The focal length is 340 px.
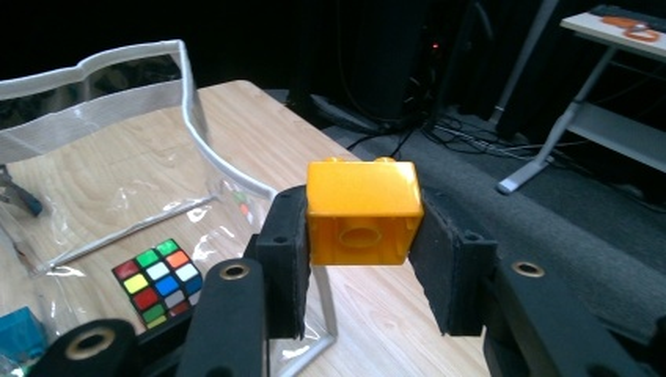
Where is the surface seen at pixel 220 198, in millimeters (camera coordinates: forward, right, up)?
(444, -145, -13)

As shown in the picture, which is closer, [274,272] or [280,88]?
[274,272]

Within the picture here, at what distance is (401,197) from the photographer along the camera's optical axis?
0.093m

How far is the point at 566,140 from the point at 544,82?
0.339m

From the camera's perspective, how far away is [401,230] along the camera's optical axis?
9.3 centimetres

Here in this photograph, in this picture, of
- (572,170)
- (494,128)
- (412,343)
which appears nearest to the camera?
(412,343)

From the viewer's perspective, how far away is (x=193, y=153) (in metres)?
0.514

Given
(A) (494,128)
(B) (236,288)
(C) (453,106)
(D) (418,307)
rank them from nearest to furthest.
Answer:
(B) (236,288), (D) (418,307), (A) (494,128), (C) (453,106)

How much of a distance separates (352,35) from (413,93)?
0.458 m

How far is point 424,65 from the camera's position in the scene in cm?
179.1

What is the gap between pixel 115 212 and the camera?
1.348 feet

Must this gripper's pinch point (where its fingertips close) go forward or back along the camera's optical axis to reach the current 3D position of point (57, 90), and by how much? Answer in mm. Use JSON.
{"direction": "forward", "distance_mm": 130}

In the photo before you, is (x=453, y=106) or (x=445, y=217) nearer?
(x=445, y=217)

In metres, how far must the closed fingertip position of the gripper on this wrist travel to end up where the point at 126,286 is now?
0.257

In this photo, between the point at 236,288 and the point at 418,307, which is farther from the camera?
the point at 418,307

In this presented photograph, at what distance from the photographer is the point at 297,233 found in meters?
0.076

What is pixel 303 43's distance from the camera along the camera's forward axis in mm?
1618

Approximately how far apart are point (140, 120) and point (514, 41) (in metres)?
1.935

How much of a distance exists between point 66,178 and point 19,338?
23.7cm

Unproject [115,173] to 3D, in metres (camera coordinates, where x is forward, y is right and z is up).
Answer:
(0.461, -0.295, 0.020)

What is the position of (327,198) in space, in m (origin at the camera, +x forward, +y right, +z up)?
(0.093, -0.001, -0.003)

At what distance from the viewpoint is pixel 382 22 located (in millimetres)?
1492

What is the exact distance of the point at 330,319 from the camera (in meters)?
0.307

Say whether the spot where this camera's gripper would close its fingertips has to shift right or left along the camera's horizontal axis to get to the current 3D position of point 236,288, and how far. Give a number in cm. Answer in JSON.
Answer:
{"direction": "left", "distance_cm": 2.6}

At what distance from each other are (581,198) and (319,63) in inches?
57.19

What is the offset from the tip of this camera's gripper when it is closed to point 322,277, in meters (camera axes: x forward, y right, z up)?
(0.156, -0.017, -0.063)

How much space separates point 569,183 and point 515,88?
22.48 inches
